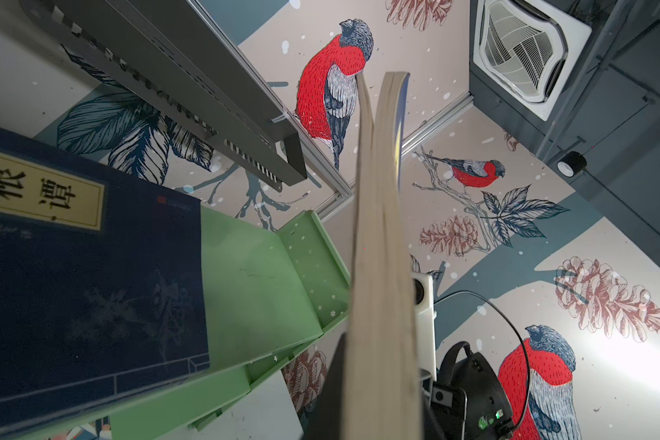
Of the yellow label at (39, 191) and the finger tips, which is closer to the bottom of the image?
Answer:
The finger tips
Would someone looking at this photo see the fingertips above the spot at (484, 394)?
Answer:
Yes
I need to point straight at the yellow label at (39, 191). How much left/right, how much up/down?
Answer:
Left by 17.0 cm, then up by 1.6 cm
